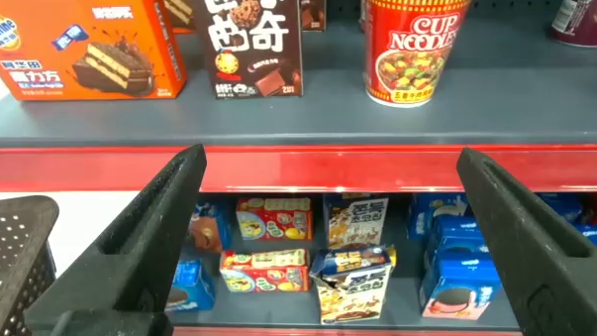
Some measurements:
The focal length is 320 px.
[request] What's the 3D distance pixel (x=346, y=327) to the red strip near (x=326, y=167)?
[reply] 16.1 in
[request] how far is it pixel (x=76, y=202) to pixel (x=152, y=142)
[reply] 4.0 in
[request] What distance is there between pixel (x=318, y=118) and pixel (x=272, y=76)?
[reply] 2.4 in
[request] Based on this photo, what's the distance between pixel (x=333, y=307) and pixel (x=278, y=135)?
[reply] 14.1 in
